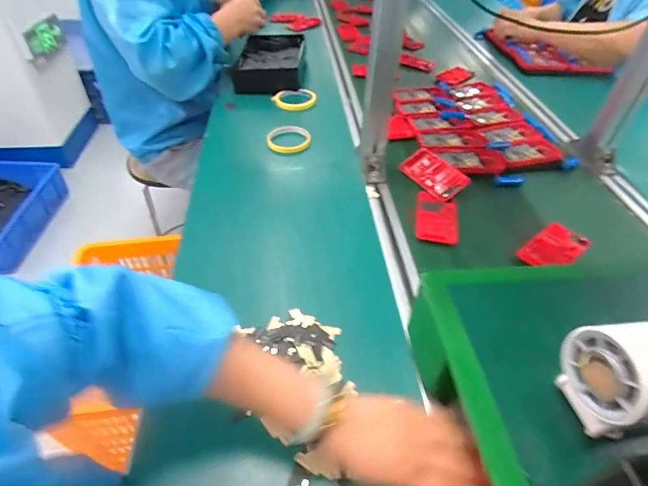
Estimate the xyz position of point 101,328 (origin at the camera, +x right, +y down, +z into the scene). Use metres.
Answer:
(-0.166, 0.064, 0.292)

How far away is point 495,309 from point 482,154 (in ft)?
1.432

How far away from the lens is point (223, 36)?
898mm

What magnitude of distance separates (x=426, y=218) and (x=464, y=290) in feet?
0.798

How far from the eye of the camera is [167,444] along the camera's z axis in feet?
1.253

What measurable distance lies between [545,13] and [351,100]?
79.0 cm

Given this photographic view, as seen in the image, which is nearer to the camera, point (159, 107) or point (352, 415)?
point (352, 415)

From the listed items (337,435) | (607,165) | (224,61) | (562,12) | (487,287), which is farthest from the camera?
(562,12)

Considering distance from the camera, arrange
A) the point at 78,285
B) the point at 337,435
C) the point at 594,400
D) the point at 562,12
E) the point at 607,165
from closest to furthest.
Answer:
the point at 594,400
the point at 78,285
the point at 337,435
the point at 607,165
the point at 562,12

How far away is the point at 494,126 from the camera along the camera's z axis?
79.7cm

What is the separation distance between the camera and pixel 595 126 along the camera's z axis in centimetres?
71.0

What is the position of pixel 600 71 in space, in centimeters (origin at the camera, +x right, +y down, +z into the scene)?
(74.5, -46.3, 105.2)

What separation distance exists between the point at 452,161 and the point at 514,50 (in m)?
0.647

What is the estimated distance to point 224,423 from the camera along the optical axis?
40.0 centimetres

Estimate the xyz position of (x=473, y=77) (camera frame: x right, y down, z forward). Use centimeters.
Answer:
(38.4, -42.6, 100.7)

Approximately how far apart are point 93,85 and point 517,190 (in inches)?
86.90

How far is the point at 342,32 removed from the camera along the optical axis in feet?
3.835

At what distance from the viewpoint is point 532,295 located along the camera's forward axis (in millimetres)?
392

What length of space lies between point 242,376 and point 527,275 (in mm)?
304

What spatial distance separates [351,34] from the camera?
3.881ft

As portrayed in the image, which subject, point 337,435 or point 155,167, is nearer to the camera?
point 337,435

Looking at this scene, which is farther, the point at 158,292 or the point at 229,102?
the point at 229,102

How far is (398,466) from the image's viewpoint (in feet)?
1.073
